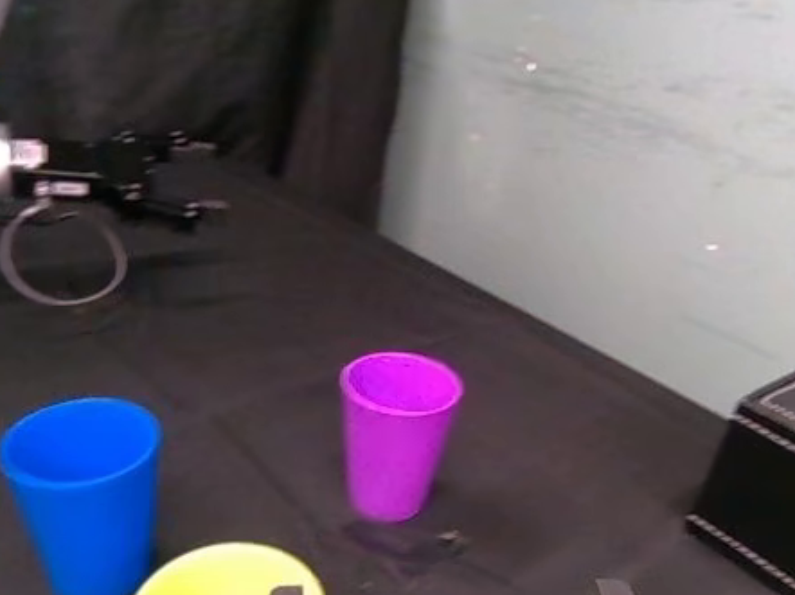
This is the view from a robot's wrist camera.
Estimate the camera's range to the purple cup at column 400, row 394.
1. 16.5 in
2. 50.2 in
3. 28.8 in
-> 1
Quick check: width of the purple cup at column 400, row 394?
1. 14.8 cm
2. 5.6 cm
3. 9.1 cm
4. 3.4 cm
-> 2
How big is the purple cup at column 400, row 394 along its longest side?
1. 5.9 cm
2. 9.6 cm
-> 2
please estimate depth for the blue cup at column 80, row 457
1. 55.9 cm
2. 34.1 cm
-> 2
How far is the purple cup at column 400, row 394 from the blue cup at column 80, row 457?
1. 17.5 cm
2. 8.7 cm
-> 1
